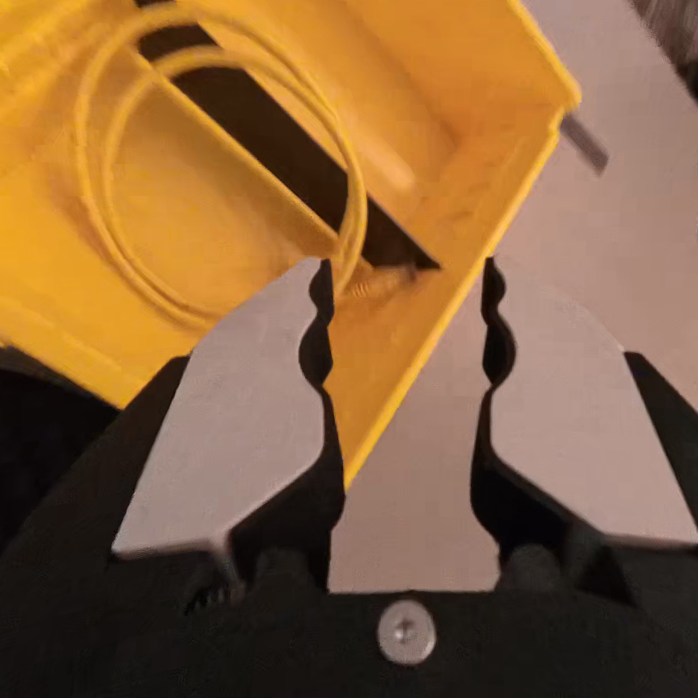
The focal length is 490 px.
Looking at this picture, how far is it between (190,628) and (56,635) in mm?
16

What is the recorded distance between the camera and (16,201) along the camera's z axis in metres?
0.262

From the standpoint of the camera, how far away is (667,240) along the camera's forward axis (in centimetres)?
51.3

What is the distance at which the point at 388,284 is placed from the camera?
0.301 m

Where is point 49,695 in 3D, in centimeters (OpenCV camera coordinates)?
(-2.9, 3.3, 5.8)

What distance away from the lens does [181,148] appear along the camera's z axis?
0.287 meters

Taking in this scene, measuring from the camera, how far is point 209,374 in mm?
94

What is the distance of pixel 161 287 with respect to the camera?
0.943 ft

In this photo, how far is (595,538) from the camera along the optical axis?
63 millimetres

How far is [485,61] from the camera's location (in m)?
0.289

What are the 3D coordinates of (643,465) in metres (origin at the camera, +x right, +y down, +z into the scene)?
(0.044, 0.017, 0.069)

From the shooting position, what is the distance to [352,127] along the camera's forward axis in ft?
1.066

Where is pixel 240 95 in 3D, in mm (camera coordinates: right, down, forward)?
(-53, -130, 242)
